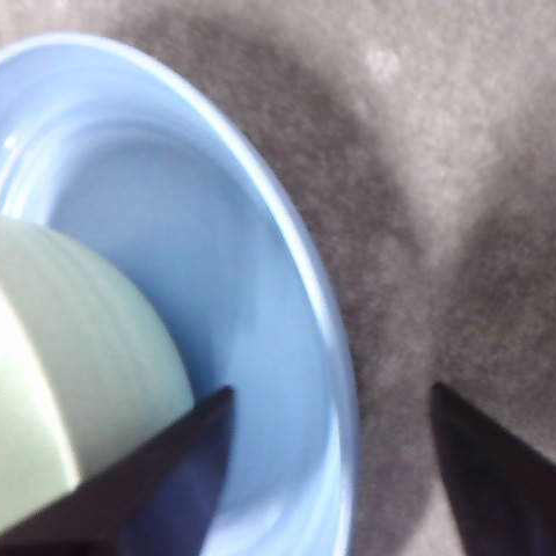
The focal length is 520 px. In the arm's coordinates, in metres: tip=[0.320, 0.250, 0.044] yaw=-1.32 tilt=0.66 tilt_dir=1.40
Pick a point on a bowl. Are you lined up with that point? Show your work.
Bowl: at (31, 358)
Going straight down, the gripper lands at: (334, 401)
Offset right in the picture ≈ -0.034 m
Offset up in the picture ≈ 0.016 m
Picture right, in the arm's axes = (cos(yaw), sin(yaw)) = (cos(-1.32), sin(-1.32)) = (0.248, -0.969)
Picture up, in the arm's axes = (-sin(yaw), cos(yaw)) = (0.969, 0.248)
Move = offset right * picture right + offset up * picture up = -0.034 * (0.248, -0.969) + 0.016 * (0.969, 0.248) = (0.007, 0.037) m
Target = tip + move = (0.320, 0.250) + (0.007, 0.037) = (0.327, 0.287) m
Length of the move = sqrt(0.007^2 + 0.037^2) = 0.038 m
Lined up (within 0.02 m)? 0.038 >= 0.02, so no
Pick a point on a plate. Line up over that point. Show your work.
Plate: at (181, 231)
Going straight down, the gripper lands at: (334, 401)
Offset right in the picture ≈ -0.058 m
Offset up in the picture ≈ 0.037 m
Picture right, in the arm's axes = (cos(yaw), sin(yaw)) = (cos(-1.32), sin(-1.32)) = (0.248, -0.969)
Picture up, in the arm's axes = (-sin(yaw), cos(yaw)) = (0.969, 0.248)
Move = offset right * picture right + offset up * picture up = -0.058 * (0.248, -0.969) + 0.037 * (0.969, 0.248) = (0.021, 0.065) m
Target = tip + move = (0.320, 0.250) + (0.021, 0.065) = (0.341, 0.315) m
Length of the move = sqrt(0.021^2 + 0.065^2) = 0.068 m
Already lined up (within 0.02 m)? 0.068 >= 0.02, so no
